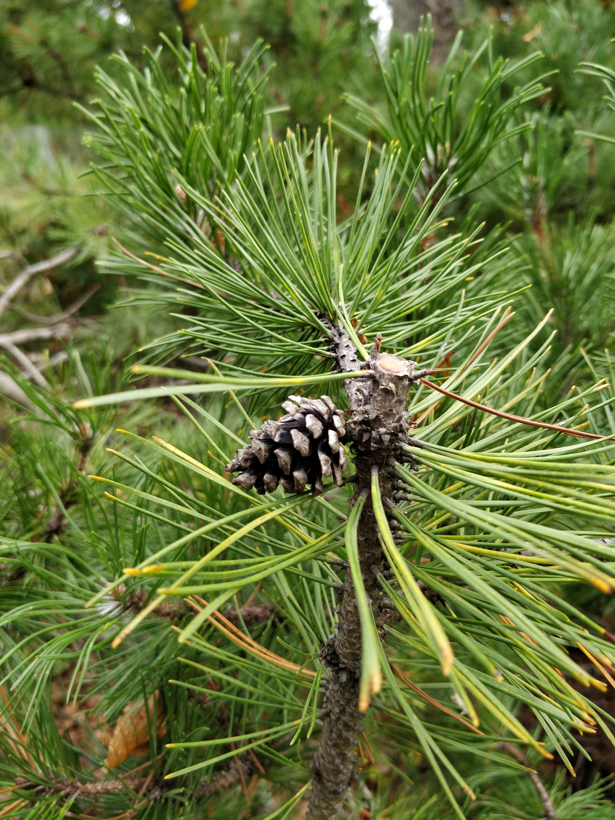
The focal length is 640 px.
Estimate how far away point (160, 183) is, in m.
0.320
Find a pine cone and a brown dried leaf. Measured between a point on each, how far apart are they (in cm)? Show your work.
Pine cone: at (293, 448), depth ≈ 21.6 cm
Brown dried leaf: at (133, 730), depth ≈ 36.9 cm
Difference in the image plane ≈ 19.6 cm
Depth difference = 36.9 − 21.6 = 15.3 cm
Straight-line distance = √(difference in the image plane² + depth difference²) = √(19.6² + 15.3²) = 24.9 cm
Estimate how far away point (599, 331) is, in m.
0.357
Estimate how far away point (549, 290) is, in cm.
38.0
